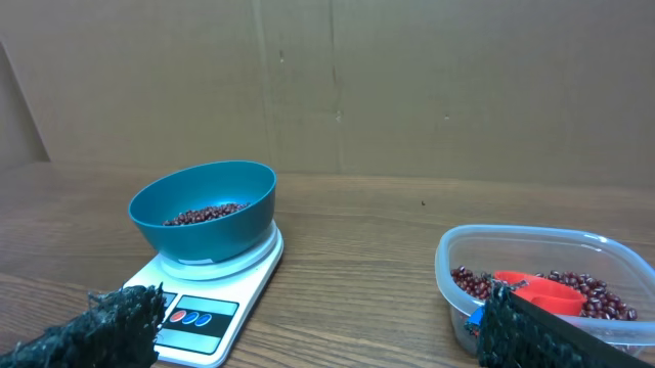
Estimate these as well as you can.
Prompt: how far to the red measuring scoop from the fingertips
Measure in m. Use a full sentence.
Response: Distance from the claw tips to the red measuring scoop is estimated at 0.262 m.

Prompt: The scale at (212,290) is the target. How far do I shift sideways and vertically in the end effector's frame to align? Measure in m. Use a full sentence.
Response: It's 0.118 m to the left and 0.175 m down in the gripper's frame.

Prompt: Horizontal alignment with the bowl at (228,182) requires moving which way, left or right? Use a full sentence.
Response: For alignment with the bowl at (228,182), the direction of travel is left.

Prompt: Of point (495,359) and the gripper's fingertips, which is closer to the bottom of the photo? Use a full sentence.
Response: Point (495,359) is nearer the bottom of the photo than the gripper's fingertips.

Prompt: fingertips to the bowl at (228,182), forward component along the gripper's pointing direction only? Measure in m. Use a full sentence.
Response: The remaining forward travel before the fingers are even with the bowl at (228,182) is 0.348 m.

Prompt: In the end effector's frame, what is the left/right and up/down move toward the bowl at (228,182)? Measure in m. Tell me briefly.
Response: You'd move 0.136 m to the left and 0.121 m down.

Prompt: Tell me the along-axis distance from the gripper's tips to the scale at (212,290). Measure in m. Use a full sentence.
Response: Only counting the approach direction, the scale is forward of the fingertip plane by 0.195 m.

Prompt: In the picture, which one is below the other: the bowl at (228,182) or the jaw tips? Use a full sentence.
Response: In the picture, the jaw tips are below the bowl at (228,182).

